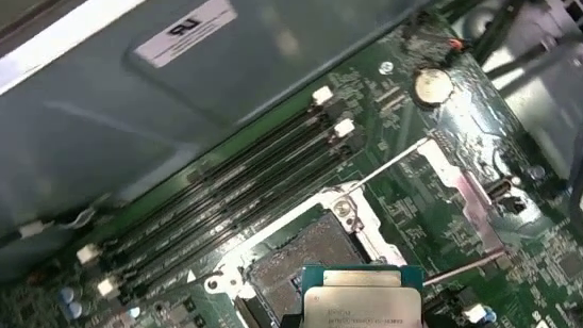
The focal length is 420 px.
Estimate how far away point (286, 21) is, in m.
0.16
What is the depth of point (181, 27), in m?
0.12
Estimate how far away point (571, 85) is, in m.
0.25
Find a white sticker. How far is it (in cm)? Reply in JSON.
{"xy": [216, 12], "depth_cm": 12.7}
